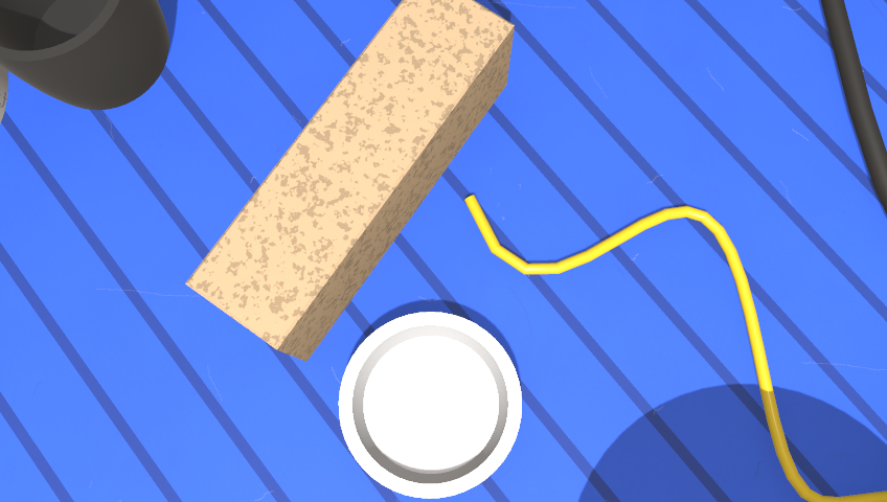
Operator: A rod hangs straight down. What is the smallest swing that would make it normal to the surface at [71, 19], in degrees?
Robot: 0
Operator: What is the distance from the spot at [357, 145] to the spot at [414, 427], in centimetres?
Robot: 8
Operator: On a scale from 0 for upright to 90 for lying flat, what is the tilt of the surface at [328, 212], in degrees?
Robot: 90
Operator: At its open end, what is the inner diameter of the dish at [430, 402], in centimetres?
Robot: 4
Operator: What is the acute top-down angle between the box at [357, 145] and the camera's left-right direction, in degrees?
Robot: 55
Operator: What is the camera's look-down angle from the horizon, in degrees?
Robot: 78
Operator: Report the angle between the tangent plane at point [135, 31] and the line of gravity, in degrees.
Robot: 1
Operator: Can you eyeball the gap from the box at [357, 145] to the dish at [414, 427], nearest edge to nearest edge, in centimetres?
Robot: 1
